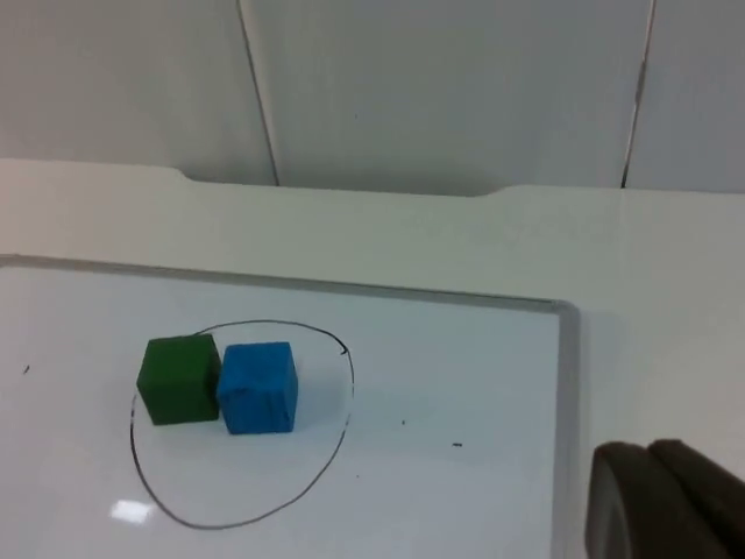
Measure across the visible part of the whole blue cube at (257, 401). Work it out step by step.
True size ≈ 6.7 cm
Endpoints: (257, 344), (257, 433)
Size in the image = 433 − 344 = 89 px
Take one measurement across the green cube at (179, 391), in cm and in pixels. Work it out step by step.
True size ≈ 6.4 cm
Endpoints: (175, 338), (182, 421)
Size in the image = √((182 − 175)² + (421 − 338)²) = 83 px
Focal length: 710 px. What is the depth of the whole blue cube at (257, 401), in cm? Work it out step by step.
Distance from the camera = focal length × true size / size in the image = 710 × 6.7 / 89 = 53.4 cm
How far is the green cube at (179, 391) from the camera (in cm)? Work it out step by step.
Distance from the camera = focal length × true size / size in the image = 710 × 6.4 / 83 = 54.7 cm
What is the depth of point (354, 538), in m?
0.46
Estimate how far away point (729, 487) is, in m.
0.10
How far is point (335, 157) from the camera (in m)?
0.82
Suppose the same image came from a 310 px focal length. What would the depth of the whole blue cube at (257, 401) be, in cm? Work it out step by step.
Distance from the camera = focal length × true size / size in the image = 310 × 6.7 / 89 = 23.3 cm
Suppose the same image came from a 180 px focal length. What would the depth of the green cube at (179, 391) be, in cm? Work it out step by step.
Distance from the camera = focal length × true size / size in the image = 180 × 6.4 / 83 = 13.9 cm
